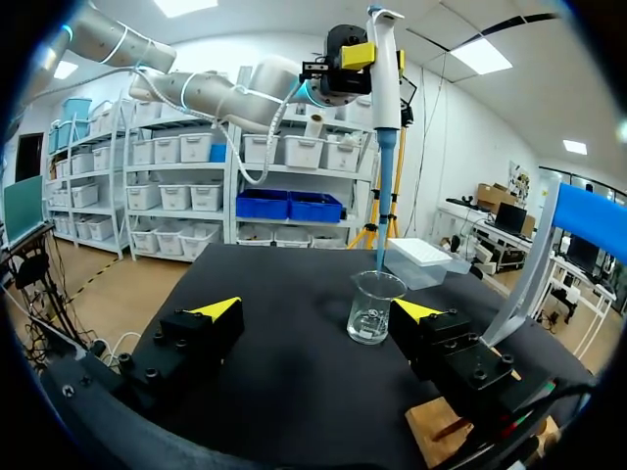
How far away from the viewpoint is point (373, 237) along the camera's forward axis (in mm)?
1732

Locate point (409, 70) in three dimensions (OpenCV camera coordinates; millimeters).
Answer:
(1175, -2022, 1851)

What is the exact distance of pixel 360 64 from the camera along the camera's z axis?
0.142 m

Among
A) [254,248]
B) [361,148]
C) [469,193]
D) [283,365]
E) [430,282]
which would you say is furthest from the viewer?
[469,193]

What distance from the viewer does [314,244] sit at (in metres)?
1.959

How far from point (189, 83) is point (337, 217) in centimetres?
145.2

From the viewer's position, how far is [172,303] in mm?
249

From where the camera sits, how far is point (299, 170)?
5.034 ft

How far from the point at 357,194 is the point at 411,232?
952 mm

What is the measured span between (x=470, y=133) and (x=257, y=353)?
11.453 feet

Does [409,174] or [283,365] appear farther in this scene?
[409,174]

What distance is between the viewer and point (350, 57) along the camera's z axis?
0.473 feet

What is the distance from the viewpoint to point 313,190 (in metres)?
2.166

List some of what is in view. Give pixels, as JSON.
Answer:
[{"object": "beaker", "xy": [376, 306]}]

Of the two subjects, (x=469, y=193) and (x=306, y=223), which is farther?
(x=469, y=193)

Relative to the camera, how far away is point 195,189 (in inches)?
59.12

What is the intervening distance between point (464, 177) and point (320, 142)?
2.356 meters

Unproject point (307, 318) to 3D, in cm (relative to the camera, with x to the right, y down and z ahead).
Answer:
(-1.5, 12.8, 27.8)
